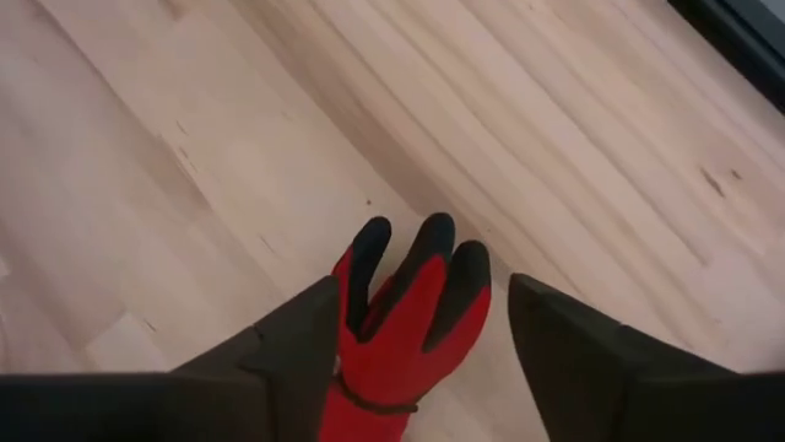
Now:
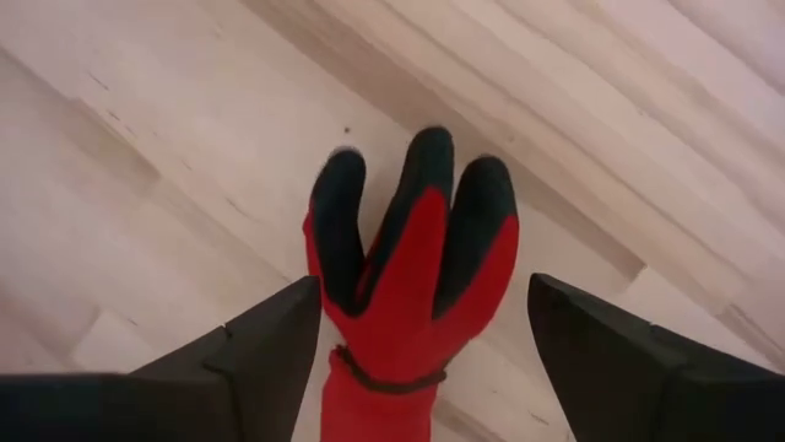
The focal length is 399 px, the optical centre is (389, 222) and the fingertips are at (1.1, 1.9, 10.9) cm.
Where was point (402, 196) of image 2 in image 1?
[412, 258]
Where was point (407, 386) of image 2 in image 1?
[390, 408]
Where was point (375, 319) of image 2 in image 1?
[377, 348]
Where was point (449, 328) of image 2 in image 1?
[432, 362]
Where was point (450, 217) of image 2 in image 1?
[445, 277]
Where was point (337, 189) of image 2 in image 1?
[366, 246]
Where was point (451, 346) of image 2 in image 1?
[430, 379]
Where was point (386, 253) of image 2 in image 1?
[396, 297]
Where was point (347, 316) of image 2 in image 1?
[357, 341]
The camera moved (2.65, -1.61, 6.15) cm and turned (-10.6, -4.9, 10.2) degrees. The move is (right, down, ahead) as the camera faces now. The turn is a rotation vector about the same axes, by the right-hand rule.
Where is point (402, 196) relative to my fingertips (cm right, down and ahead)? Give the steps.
Match in image 1: (412, 258)
Lens distortion: small
With the camera's turn undone = (412, 258) rotated by (10.6, 4.9, -10.2) degrees = (446, 177)
Shift in x = 446 - 402 = 44 px
Pixels from centre = 446 - 389 = 57 px
Depth = (focal length · move right - pixels from centre · move ahead) / shift = (399 · 2.65 - 57 · 6.15) / 44 = (1057.35 - 350.55) / 44 = 706.8 / 44 = 16.1 cm
Right of the camera = (x - centre x) · depth / focal length = (402 - 389) · 16.1 / 399 = 0.5 cm
Down from the camera = (y - centre y) · depth / focal length = (196 - 222) · 16.1 / 399 = -1.0 cm
From the fingertips = (right, down, depth) - fingertips = (0.5, -1.0, 16.1) - (1.1, 1.9, 10.9) = (-0.6, -2.9, 5.2) cm
Between the fingers? no
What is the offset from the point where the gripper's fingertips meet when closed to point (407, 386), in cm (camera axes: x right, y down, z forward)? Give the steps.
Match in image 1: (390, 408)
Lens distortion: small
With the camera's turn undone = (390, 408) rotated by (10.6, 4.9, -10.2) degrees = (448, 320)
Shift in y = 320 - 386 = -66 px
Pixels from centre = 320 - 222 = 98 px
Depth = (focal length · move down - pixels from centre · move ahead) / shift = (399 · (-1.61) - 98 · 6.15) / (-66) = (-642.39 - 602.7) / (-66) = -1245.09 / (-66) = 18.9 cm
Right of the camera = (x - centre x) · depth / focal length = (407 - 389) · 18.9 / 399 = 0.9 cm
Down from the camera = (y - centre y) · depth / focal length = (386 - 222) · 18.9 / 399 = 7.8 cm
From the fingertips = (right, down, depth) - fingertips = (0.9, 7.8, 18.9) - (1.1, 1.9, 10.9) = (-0.2, 5.9, 8.0) cm
Between the fingers? no
